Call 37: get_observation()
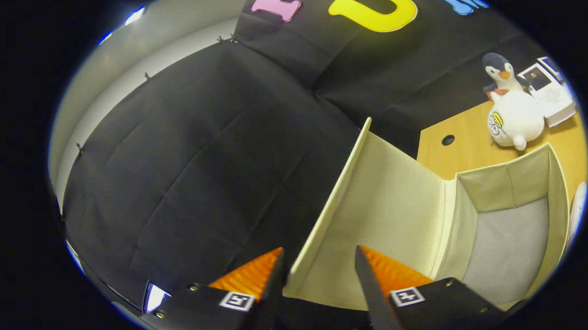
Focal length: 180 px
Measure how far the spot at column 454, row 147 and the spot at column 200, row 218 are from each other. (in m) Measured in 3D, the distance from the spot at column 454, row 147 to the spot at column 200, row 218 is 0.928 meters.
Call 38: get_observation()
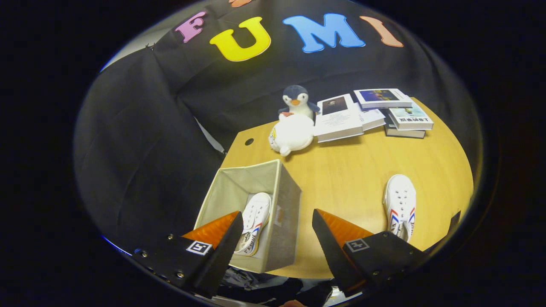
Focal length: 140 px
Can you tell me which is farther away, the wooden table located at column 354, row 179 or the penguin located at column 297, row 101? Depth comparison of the wooden table located at column 354, row 179 and the penguin located at column 297, row 101: the farther is the penguin.
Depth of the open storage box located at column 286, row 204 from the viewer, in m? The distance between the lens and the open storage box located at column 286, row 204 is 0.283 meters.
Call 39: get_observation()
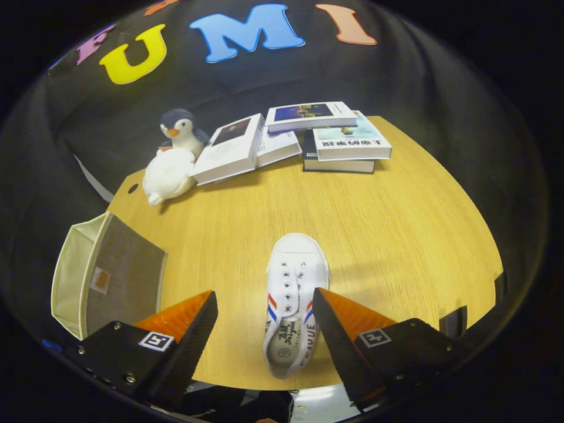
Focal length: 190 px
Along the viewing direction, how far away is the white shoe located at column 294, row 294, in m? From the lens, the white shoe located at column 294, row 294 is about 0.219 meters away.
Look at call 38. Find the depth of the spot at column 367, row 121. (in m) The camera depth at the spot at column 367, row 121 is 0.401 meters.
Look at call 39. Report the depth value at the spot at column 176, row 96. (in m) By my estimate, the spot at column 176, row 96 is 0.522 meters from the camera.
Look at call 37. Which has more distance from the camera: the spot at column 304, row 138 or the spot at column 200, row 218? Comparing the spot at column 304, row 138 and the spot at column 200, row 218, the more distant object is the spot at column 304, row 138.
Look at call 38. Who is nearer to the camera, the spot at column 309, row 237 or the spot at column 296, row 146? From the camera's viewpoint, the closer of the spot at column 309, row 237 and the spot at column 296, row 146 is the spot at column 309, row 237.
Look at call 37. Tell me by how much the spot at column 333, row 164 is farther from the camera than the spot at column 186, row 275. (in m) Relative to the camera, the spot at column 333, row 164 is deeper than the spot at column 186, row 275 by 0.377 meters.
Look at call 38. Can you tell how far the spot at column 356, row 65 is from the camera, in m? The spot at column 356, row 65 sits 0.460 meters from the camera.
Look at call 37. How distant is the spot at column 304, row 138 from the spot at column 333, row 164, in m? As the crow flies, the spot at column 333, row 164 to the spot at column 304, row 138 is 0.188 meters.
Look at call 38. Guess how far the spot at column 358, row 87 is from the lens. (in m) Relative to the camera, the spot at column 358, row 87 sits at a depth of 0.558 meters.
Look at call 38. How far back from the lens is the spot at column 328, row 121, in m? The range from the camera to the spot at column 328, row 121 is 0.467 meters.
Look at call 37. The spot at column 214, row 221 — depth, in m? The spot at column 214, row 221 has a depth from the camera of 0.587 meters.
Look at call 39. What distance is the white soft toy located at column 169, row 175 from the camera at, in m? Measured from the camera, the white soft toy located at column 169, row 175 is 0.416 meters away.
